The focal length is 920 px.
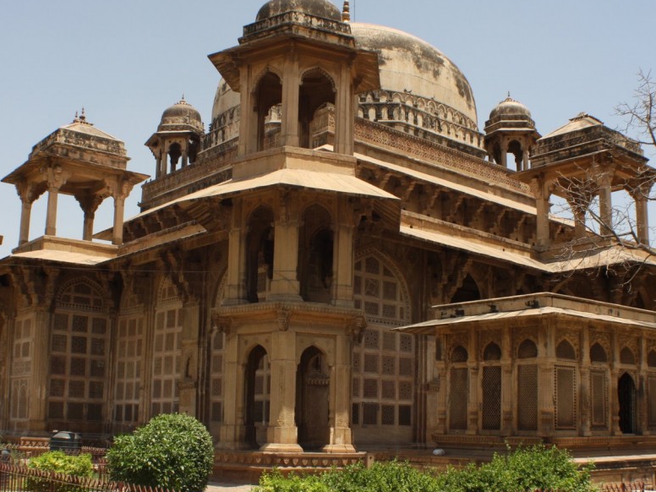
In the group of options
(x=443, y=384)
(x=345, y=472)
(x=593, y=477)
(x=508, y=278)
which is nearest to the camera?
(x=345, y=472)

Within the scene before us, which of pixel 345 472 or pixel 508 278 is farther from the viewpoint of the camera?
pixel 508 278

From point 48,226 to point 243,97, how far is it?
866cm

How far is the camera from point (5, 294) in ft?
92.9

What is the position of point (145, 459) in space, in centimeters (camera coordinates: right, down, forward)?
(-268, 315, 1352)

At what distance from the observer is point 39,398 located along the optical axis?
25349 mm

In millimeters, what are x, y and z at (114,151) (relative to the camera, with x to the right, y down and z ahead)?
(-6306, -2786, 27175)

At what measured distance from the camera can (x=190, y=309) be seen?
78.3 ft

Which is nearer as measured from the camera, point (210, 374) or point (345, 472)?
point (345, 472)

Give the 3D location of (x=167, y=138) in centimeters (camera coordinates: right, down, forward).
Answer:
(-582, -392, 3350)

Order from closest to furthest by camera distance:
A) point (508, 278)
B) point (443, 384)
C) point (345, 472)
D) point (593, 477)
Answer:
point (345, 472)
point (593, 477)
point (443, 384)
point (508, 278)

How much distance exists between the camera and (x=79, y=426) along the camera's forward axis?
2598 cm

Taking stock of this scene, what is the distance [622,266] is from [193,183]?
13034 millimetres

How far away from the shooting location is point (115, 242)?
27.2m

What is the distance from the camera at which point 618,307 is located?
20134 mm

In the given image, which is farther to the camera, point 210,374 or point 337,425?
point 210,374

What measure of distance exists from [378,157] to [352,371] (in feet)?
26.1

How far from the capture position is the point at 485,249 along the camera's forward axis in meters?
23.5

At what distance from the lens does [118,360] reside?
2683 cm

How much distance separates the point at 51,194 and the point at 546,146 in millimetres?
14111

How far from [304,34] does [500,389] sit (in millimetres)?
8407

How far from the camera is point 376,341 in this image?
71.5 feet

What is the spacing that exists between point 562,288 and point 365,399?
6.65 m
